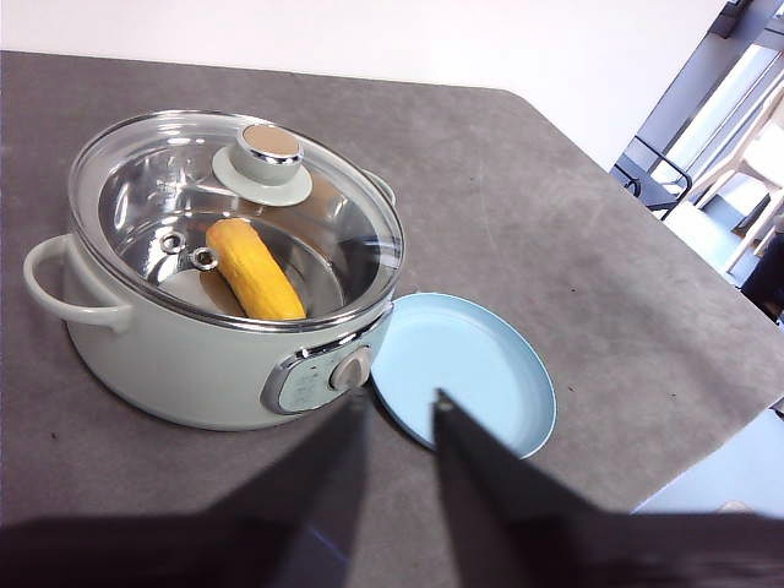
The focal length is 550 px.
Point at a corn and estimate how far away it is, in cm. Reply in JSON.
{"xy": [255, 270], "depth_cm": 44.3}
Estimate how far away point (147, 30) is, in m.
0.764
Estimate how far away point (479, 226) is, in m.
0.783
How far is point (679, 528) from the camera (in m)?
0.062
